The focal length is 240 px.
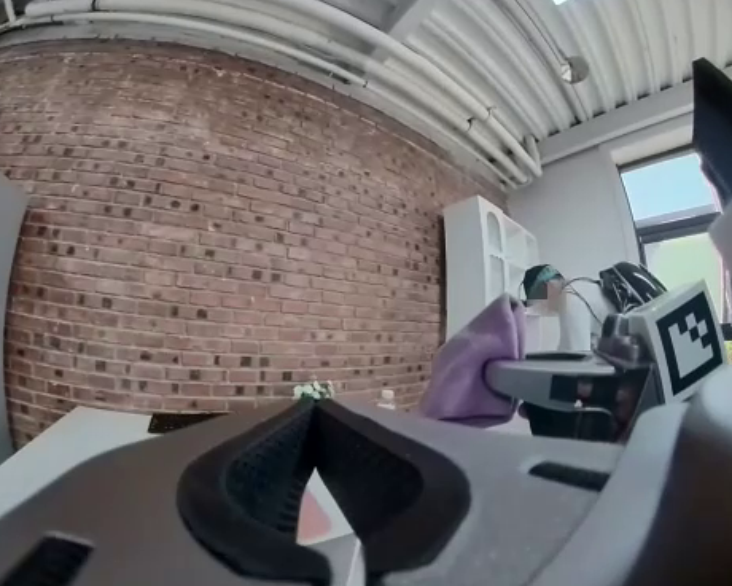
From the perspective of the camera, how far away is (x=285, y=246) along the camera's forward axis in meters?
0.980

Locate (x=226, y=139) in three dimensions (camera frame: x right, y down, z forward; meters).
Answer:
(-0.594, -0.697, 0.829)

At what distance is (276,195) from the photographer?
966mm

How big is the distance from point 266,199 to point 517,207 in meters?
2.659

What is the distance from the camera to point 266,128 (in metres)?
0.947

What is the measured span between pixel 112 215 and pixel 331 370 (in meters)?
1.136

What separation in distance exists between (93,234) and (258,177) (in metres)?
0.726

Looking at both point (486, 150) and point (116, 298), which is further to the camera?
point (486, 150)

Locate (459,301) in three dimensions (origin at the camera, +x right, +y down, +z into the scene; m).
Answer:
(0.563, 0.054, 1.449)

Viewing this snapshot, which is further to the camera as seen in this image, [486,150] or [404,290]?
[486,150]

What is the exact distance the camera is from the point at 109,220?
0.544 m

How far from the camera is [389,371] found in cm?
128.8

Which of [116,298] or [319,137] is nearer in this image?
[116,298]

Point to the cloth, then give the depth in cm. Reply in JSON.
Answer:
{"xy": [478, 357], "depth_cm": 21.0}

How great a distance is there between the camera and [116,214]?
0.563 m

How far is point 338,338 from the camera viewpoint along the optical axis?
111.1cm

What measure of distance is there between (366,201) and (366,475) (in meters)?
1.333

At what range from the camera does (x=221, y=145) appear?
817 mm
